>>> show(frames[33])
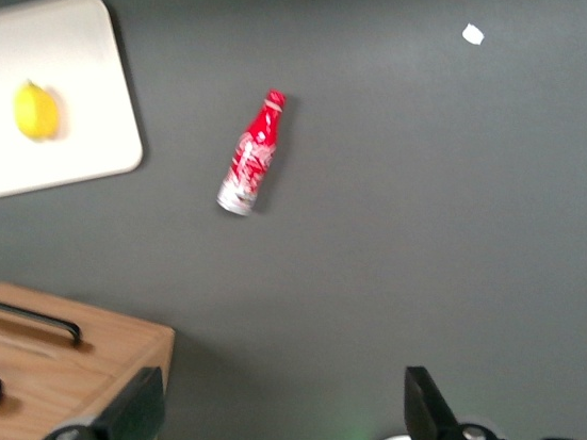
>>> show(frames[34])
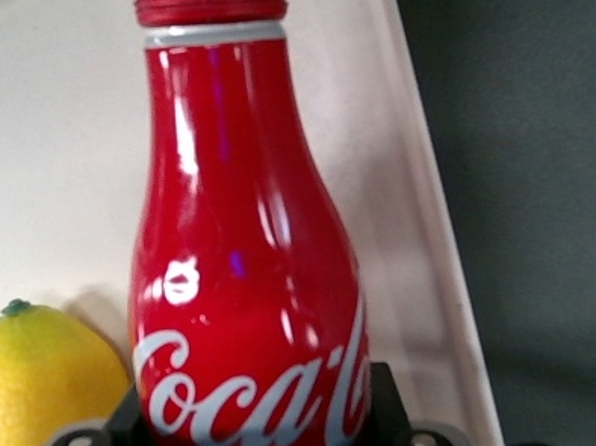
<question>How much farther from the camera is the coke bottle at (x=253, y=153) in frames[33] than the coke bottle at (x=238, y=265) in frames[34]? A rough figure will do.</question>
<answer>51 centimeters.</answer>
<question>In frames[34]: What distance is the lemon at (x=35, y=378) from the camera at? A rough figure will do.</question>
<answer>18 centimeters.</answer>
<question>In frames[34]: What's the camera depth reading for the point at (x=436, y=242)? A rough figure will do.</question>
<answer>17 centimeters.</answer>
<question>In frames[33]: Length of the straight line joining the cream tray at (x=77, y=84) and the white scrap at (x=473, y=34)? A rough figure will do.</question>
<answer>62 centimeters.</answer>
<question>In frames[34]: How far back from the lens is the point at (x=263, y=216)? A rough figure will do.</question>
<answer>10 centimeters.</answer>
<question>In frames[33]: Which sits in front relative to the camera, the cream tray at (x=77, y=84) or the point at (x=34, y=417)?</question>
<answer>The point at (x=34, y=417).</answer>
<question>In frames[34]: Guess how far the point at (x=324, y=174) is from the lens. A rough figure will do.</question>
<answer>18 centimeters.</answer>
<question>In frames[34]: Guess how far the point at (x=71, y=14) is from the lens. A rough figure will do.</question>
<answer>20 centimeters.</answer>
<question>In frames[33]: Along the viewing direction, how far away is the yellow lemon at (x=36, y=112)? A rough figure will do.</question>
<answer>64 centimeters.</answer>
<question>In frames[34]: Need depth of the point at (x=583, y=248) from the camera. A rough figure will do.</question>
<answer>16 centimeters.</answer>
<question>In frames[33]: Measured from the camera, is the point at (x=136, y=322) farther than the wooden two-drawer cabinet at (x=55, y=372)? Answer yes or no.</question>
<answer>Yes.</answer>
